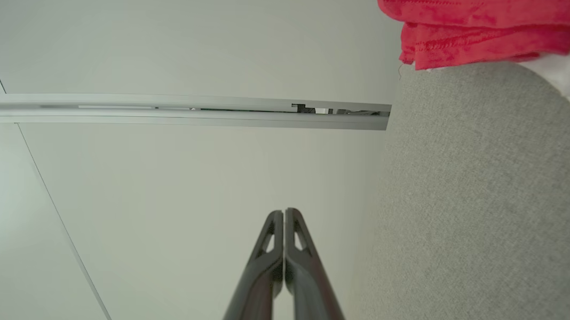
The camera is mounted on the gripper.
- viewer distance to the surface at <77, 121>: 60.4cm
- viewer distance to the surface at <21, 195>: 69.5cm
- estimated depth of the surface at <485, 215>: 17.9cm
